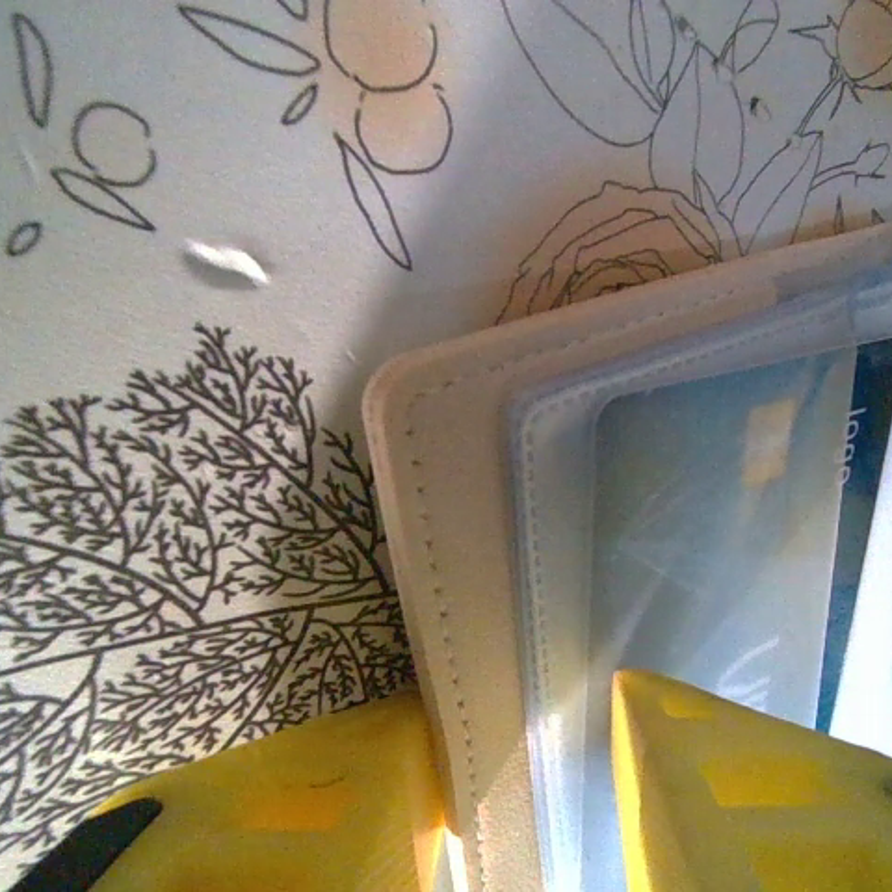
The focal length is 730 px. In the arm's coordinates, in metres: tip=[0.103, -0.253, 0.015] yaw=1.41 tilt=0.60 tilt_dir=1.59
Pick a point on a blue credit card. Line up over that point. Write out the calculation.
Blue credit card: pixel (881, 361)
Spot straight below the gripper: (523, 712)
Error right in the picture ~ 0.062 m
Error up in the picture ~ 0.038 m
Picture right, in the arm's axes = (cos(yaw), sin(yaw)) = (cos(1.41), sin(1.41)) = (0.160, 0.987)
Picture up, in the arm's axes = (-sin(yaw), cos(yaw)) = (-0.987, 0.160)
Move = error right * picture right + error up * picture up = 0.062 * (0.160, 0.987) + 0.038 * (-0.987, 0.160) = (-0.028, 0.067) m
Goal = tip + move = (0.103, -0.253) + (-0.028, 0.067) = (0.075, -0.186) m
Distance to move = sqrt((-0.028)**2 + 0.067**2) = 0.073 m
Lined up to begin with (within 0.02 m)? 0.073 >= 0.02, so no
